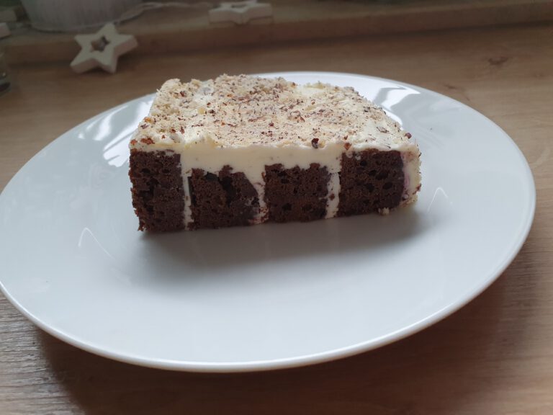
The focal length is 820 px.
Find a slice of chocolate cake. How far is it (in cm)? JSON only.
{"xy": [265, 155], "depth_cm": 29.4}
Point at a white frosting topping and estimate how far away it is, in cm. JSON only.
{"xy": [268, 129], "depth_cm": 30.1}
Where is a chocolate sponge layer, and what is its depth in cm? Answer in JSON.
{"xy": [241, 195], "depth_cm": 30.3}
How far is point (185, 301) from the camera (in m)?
0.264
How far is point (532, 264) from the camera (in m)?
0.274
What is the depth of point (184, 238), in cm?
30.3
